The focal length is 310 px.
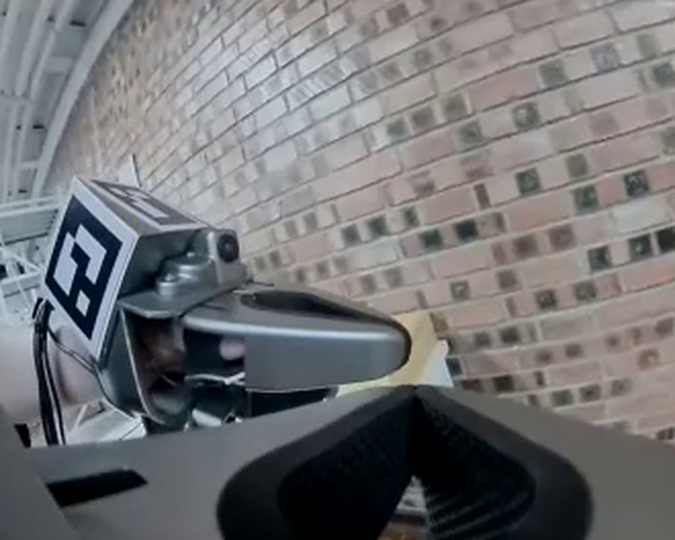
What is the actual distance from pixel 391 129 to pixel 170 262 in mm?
546

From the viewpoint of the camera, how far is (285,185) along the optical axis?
0.775 metres

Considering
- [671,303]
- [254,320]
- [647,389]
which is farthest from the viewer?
[647,389]

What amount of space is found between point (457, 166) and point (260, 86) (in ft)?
1.832

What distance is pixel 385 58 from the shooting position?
541mm

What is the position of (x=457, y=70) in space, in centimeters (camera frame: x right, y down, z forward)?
(21.1, -37.6, 47.3)

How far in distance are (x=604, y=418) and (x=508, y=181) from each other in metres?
0.581

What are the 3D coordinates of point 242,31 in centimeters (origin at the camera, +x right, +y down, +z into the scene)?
(-30.3, -64.4, 72.5)

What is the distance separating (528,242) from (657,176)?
272 mm

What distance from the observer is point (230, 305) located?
15.2 cm

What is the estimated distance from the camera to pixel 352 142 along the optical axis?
63.8 centimetres

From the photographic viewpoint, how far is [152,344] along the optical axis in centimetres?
14.2

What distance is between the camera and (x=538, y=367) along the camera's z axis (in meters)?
0.555

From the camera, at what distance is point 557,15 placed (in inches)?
13.29

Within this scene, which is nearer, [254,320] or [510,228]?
[254,320]

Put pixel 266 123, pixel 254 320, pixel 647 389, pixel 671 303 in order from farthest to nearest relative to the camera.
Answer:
pixel 266 123 > pixel 647 389 > pixel 671 303 > pixel 254 320

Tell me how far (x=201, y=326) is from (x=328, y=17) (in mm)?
745

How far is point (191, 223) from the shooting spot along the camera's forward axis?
0.586 feet

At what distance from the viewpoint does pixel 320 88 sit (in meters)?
0.644

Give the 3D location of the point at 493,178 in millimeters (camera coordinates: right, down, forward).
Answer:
(285, -166, 500)

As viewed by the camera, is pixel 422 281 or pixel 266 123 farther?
pixel 266 123

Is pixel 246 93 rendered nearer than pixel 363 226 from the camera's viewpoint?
No

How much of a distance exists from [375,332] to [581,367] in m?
0.626
